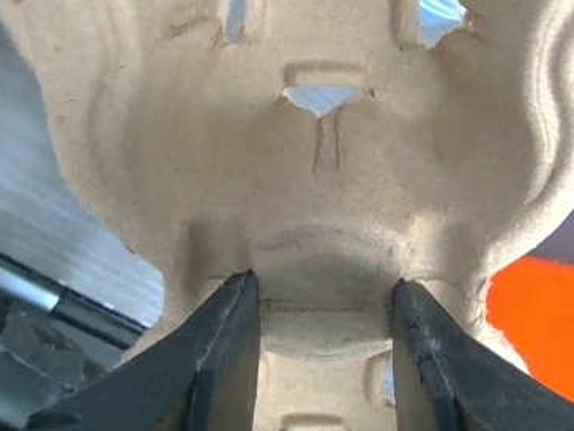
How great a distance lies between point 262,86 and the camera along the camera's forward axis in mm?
153

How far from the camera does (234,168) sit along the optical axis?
147mm

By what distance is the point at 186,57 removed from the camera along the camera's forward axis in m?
0.14

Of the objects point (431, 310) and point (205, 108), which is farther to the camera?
point (205, 108)

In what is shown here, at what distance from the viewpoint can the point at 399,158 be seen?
5.86 inches

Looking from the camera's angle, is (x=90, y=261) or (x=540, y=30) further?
(x=90, y=261)

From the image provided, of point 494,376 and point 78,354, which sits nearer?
point 494,376

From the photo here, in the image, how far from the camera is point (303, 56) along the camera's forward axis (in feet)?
0.51

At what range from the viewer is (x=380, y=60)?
153 mm

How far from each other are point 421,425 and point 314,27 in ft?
0.33

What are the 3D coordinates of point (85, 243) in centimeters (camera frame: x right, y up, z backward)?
(-11.6, -1.6, -40.5)

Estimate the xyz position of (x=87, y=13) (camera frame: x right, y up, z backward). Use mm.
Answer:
(-34, 34, -117)

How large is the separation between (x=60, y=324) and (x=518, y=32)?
0.35 metres

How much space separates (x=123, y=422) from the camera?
71mm

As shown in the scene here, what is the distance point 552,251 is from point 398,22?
44.9 cm

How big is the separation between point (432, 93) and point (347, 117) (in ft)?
0.07

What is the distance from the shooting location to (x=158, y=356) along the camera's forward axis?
98 millimetres

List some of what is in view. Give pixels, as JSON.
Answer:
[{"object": "brown moulded-pulp cup carrier", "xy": [328, 106]}]
